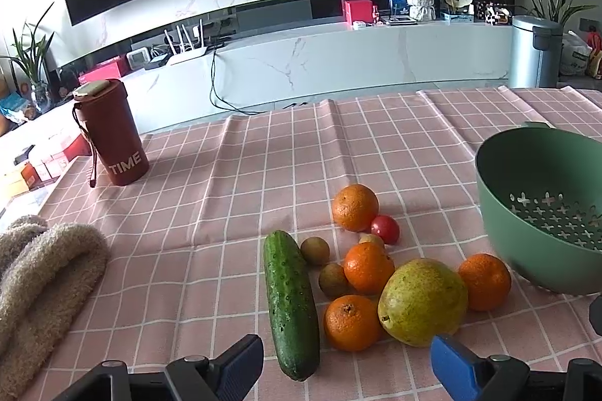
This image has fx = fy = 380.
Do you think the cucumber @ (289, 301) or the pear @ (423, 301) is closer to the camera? Going with the pear.
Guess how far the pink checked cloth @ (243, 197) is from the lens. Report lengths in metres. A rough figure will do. Looks like 0.44 metres.
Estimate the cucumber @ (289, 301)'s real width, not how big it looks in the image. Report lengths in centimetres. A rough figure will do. Approximately 4 centimetres.
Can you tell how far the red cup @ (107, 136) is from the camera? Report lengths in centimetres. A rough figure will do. Looks like 45 centimetres.
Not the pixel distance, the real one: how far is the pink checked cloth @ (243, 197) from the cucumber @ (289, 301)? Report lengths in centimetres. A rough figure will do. That's roughly 21 centimetres.
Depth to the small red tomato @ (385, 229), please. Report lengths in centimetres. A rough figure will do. About 35 centimetres from the camera.
